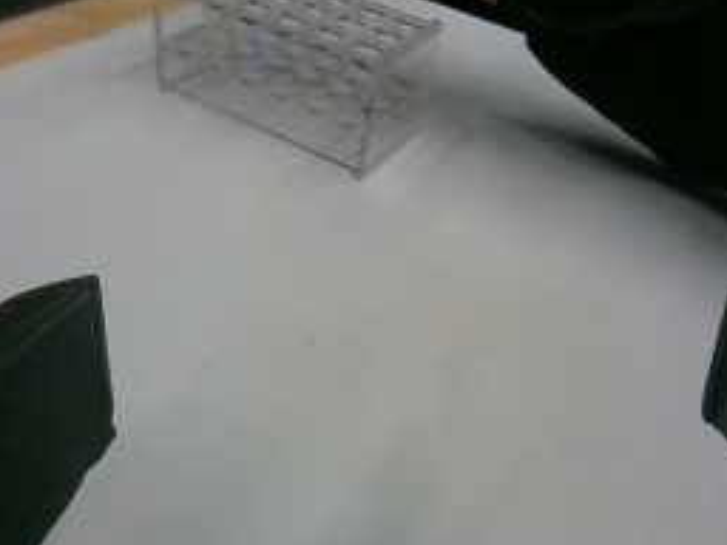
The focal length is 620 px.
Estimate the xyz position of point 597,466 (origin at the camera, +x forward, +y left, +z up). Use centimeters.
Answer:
(24.3, -9.2, -7.7)

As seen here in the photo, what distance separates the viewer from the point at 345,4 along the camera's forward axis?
37.5 cm

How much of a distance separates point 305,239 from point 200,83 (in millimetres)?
160

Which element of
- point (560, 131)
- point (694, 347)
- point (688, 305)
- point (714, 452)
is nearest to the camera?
point (714, 452)

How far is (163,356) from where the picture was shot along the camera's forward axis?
250mm

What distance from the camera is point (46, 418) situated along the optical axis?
0.072 m

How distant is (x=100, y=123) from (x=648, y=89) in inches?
12.66

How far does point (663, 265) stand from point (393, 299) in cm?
16.2

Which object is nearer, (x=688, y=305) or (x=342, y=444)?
(x=342, y=444)

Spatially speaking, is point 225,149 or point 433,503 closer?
point 433,503

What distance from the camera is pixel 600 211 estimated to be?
37.5 centimetres

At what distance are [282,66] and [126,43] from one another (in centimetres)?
16.4

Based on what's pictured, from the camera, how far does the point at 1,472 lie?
0.065 metres

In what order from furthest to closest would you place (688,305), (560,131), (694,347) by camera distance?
(560,131), (688,305), (694,347)

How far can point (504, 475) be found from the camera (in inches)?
9.21

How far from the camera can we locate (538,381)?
27.1 cm

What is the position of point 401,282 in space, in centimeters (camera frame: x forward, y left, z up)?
(30.4, -1.9, -0.5)

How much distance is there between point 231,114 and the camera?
38.7 cm

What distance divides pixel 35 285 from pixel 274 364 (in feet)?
0.372

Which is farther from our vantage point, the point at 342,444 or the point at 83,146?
the point at 83,146

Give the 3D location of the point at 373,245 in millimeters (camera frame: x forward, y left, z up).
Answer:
(321, -5, 14)

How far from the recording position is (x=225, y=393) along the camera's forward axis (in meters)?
0.242

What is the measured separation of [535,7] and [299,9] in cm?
13.8
